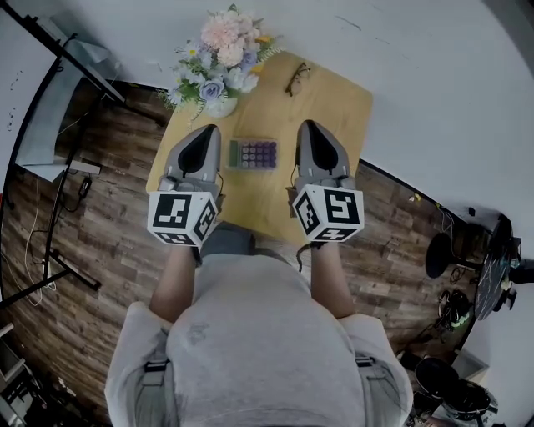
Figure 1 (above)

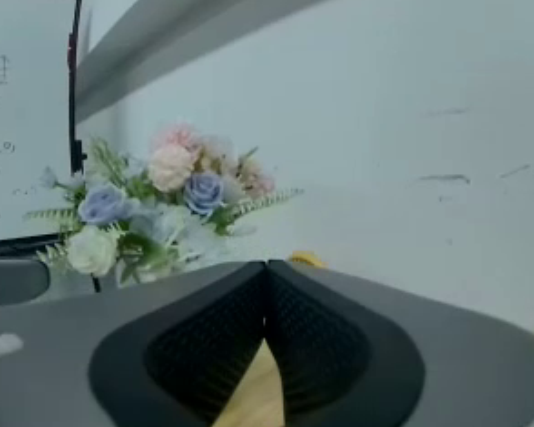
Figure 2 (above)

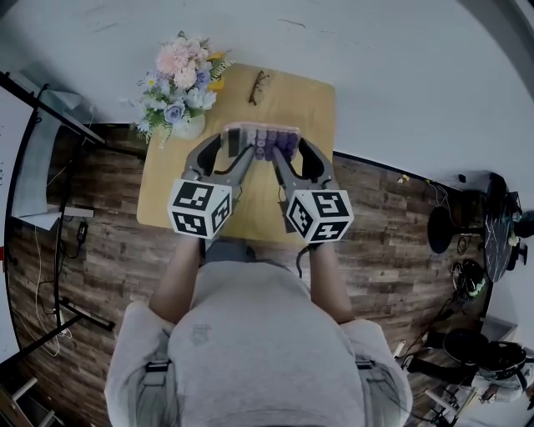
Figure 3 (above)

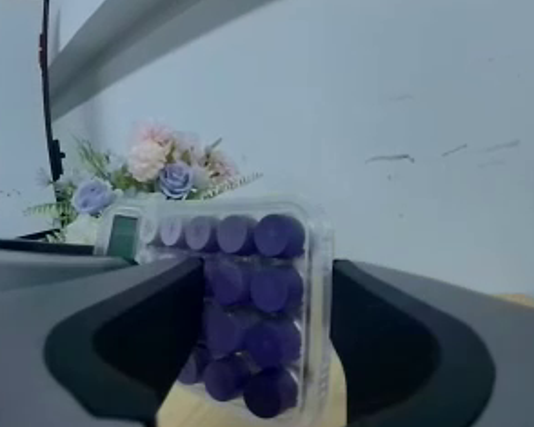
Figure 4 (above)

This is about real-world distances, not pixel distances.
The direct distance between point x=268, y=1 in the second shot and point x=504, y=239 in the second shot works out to 602 mm.
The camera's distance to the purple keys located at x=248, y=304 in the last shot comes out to 108 mm.
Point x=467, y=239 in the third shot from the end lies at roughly 360 mm from the camera.
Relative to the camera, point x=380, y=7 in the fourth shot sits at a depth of 333 mm.
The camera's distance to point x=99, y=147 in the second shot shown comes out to 228 mm.
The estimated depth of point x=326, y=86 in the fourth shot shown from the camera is 435 mm.
